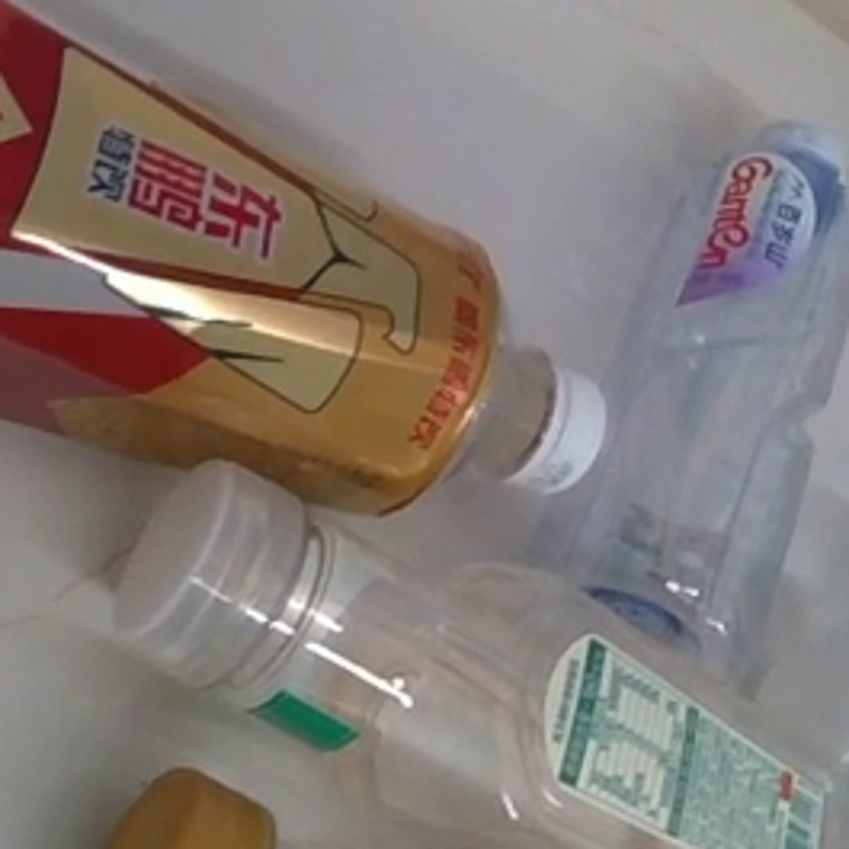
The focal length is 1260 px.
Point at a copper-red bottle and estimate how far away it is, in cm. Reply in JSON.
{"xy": [126, 264], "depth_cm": 21.2}
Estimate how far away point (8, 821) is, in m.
0.23
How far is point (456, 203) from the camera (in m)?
0.35
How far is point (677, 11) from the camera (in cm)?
43.3
